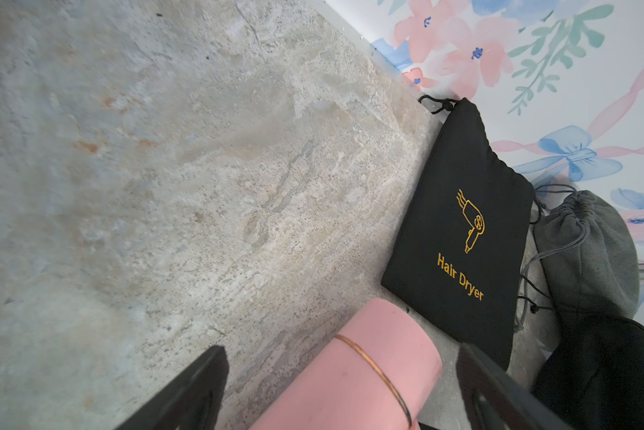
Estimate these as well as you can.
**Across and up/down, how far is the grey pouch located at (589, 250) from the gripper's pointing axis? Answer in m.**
right 0.333 meters, down 0.100 meters

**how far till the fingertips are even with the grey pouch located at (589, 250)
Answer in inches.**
roughly 8.3 inches

